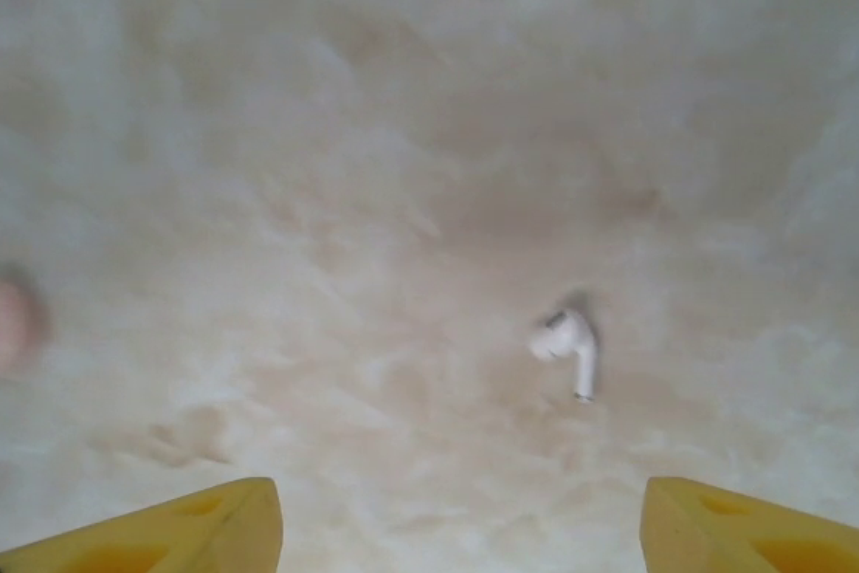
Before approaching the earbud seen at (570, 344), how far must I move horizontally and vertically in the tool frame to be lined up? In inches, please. 1.6 inches to the right, then 1.4 inches down
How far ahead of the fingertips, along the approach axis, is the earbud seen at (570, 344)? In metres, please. 0.108 metres
